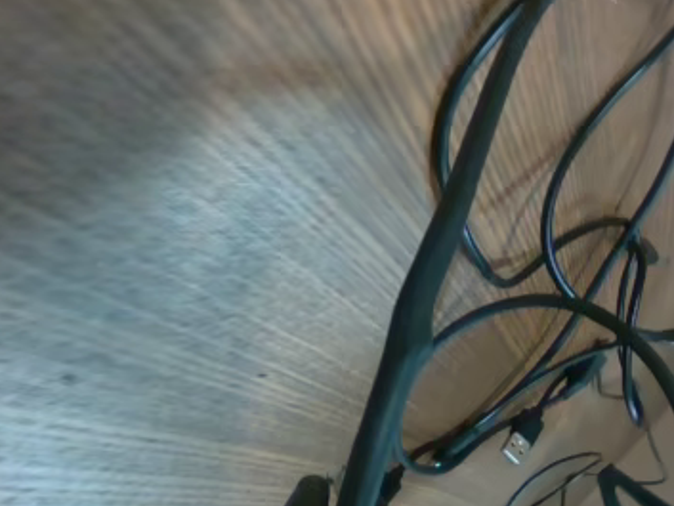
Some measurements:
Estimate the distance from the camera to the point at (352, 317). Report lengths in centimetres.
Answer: 16.9
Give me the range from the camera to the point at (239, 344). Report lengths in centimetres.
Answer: 14.2
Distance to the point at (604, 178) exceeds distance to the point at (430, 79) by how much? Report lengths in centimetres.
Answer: 9.7
